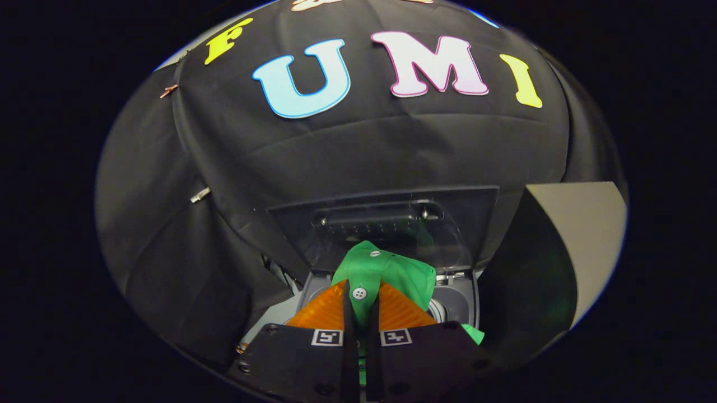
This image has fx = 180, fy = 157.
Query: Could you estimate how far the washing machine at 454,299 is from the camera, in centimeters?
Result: 27.7cm.
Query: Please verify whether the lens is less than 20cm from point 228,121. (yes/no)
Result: No.
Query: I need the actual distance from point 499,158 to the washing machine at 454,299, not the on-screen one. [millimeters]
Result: 583mm.
